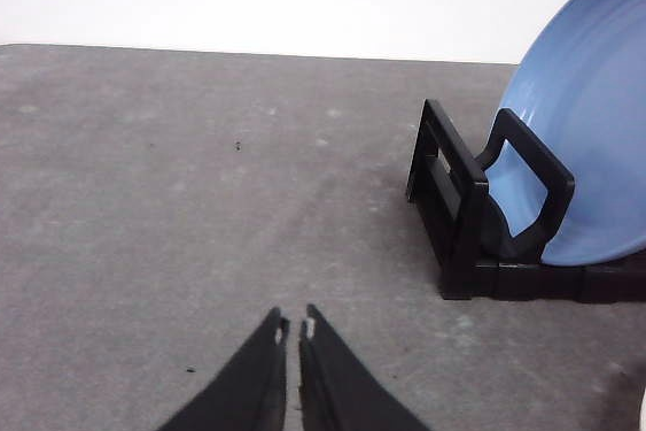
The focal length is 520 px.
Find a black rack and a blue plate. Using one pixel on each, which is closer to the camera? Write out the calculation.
Black rack: at (487, 262), depth: about 30.7 cm
Blue plate: at (575, 89), depth: about 36.8 cm
Depths: 30.7 < 36.8
Closer to the camera: black rack
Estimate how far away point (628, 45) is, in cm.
33.9
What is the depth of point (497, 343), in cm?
28.2
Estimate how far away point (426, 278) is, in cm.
32.5
